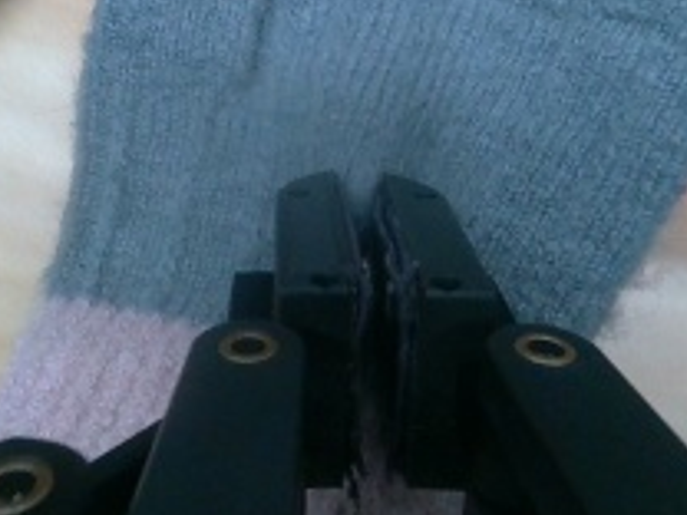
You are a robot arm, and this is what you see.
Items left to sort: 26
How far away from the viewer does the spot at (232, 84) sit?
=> It's roughly 0.113 m from the lens.
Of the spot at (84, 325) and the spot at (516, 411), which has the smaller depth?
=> The spot at (516, 411) sits closer.
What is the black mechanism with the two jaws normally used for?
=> Gripping and picking up objects
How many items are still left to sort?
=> 26 items
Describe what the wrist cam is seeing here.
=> A black two-finger gripper is positioned over a knit fabric item with a blue section and a pale pink section, lying on a light surface.
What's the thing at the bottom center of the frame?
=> It's a black two-jaw robot gripper.
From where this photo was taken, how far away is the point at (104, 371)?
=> 0.129 m.
